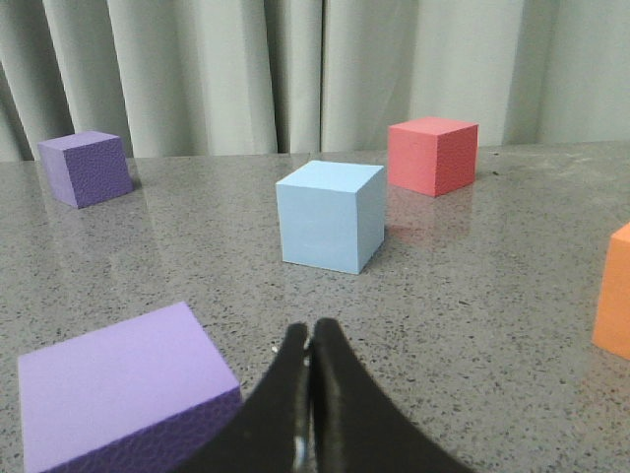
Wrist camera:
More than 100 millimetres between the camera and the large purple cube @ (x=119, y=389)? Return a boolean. True
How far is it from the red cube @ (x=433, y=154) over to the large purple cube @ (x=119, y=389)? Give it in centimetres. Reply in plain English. distance from the red cube @ (x=433, y=154) to the large purple cube @ (x=119, y=389) is roughly 35.9 centimetres
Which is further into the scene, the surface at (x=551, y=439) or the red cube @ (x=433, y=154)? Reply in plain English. Checking the surface at (x=551, y=439) against the red cube @ (x=433, y=154), the farther from the camera turns out to be the red cube @ (x=433, y=154).
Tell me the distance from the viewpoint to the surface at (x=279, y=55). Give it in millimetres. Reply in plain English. The estimated depth of the surface at (x=279, y=55) from the camera is 606 millimetres.
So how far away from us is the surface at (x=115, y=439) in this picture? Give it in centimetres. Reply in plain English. From the lens, the surface at (x=115, y=439) is about 13.7 centimetres away.
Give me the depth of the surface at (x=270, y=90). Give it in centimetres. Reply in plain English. In this image, the depth of the surface at (x=270, y=90) is roughly 61.6 centimetres.
